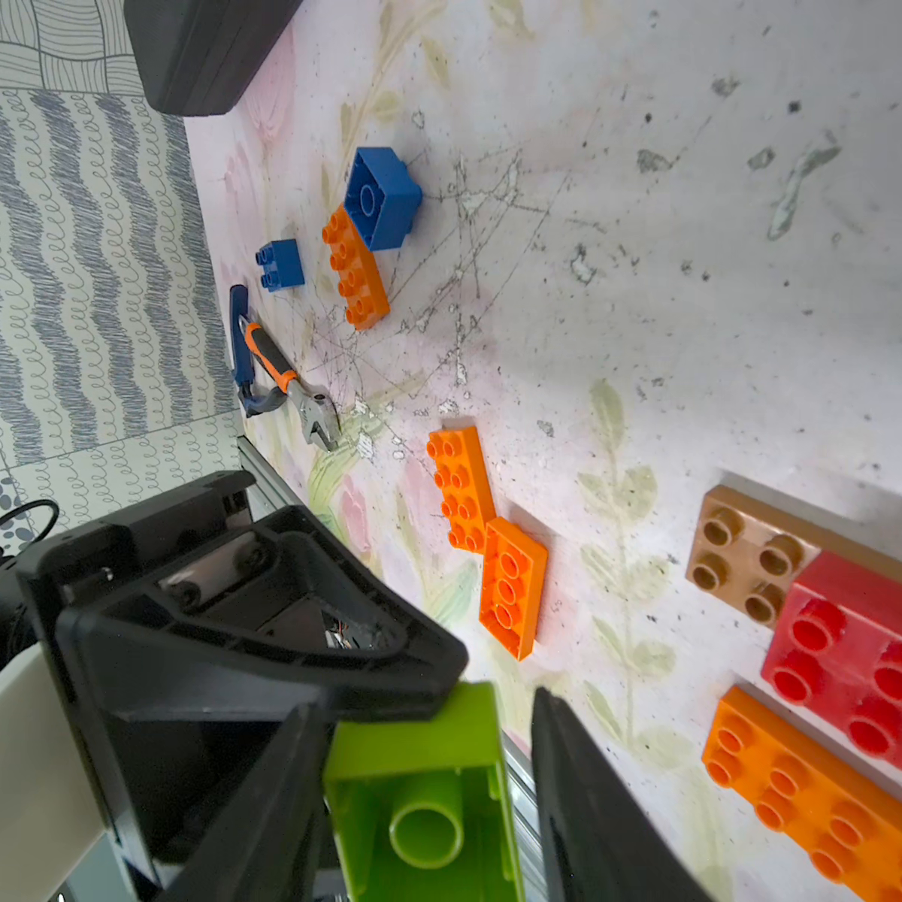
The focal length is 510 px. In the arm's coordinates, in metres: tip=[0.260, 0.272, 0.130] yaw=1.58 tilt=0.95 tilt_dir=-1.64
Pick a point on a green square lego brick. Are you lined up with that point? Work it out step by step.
Green square lego brick: at (412, 778)
Spot straight below the gripper: (432, 725)
Gap right in the image ≈ 0.004 m
Gap up in the image ≈ -0.003 m
Image right, in the arm's axes = (cos(yaw), sin(yaw)) = (cos(1.58), sin(1.58)) = (-0.009, 1.000)
Image up, in the arm's axes = (-sin(yaw), cos(yaw)) = (-1.000, -0.009)
Move = gap right × image right + gap up × image up = 0.004 × (-0.009, 1.000) + (-0.003) × (-1.000, -0.009) = (0.003, 0.004) m
Goal = tip + move = (0.260, 0.272) + (0.003, 0.004) = (0.263, 0.276) m
Distance to move = √(0.003² + 0.004²) = 0.005 m
Lined up (within 0.02 m)? 0.005 < 0.02, so yes
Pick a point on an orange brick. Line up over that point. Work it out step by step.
Orange brick: at (873, 847)
Spot straight below the gripper: (432, 725)
Gap right in the image ≈ 0.055 m
Gap up in the image ≈ -0.070 m
Image right, in the arm's axes = (cos(yaw), sin(yaw)) = (cos(1.58), sin(1.58)) = (-0.009, 1.000)
Image up, in the arm's axes = (-sin(yaw), cos(yaw)) = (-1.000, -0.009)
Move = gap right × image right + gap up × image up = 0.055 × (-0.009, 1.000) + (-0.070) × (-1.000, -0.009) = (0.070, 0.056) m
Goal = tip + move = (0.260, 0.272) + (0.070, 0.056) = (0.330, 0.328) m
Distance to move = √(0.070² + 0.056²) = 0.090 m
Lined up before the move (within 0.02 m)? 0.090 ≥ 0.02, so no
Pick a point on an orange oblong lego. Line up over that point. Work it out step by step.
Orange oblong lego: at (352, 261)
Spot straight below the gripper: (432, 725)
Gap right in the image ≈ -0.223 m
Gap up in the image ≈ 0.059 m
Image right, in the arm's axes = (cos(yaw), sin(yaw)) = (cos(1.58), sin(1.58)) = (-0.009, 1.000)
Image up, in the arm's axes = (-sin(yaw), cos(yaw)) = (-1.000, -0.009)
Move = gap right × image right + gap up × image up = -0.223 × (-0.009, 1.000) + 0.059 × (-1.000, -0.009) = (-0.057, -0.224) m
Goal = tip + move = (0.260, 0.272) + (-0.057, -0.224) = (0.203, 0.048) m
Distance to move = √((-0.057)² + (-0.224)²) = 0.231 m
Lined up before the move (within 0.02 m)? 0.231 ≥ 0.02, so no
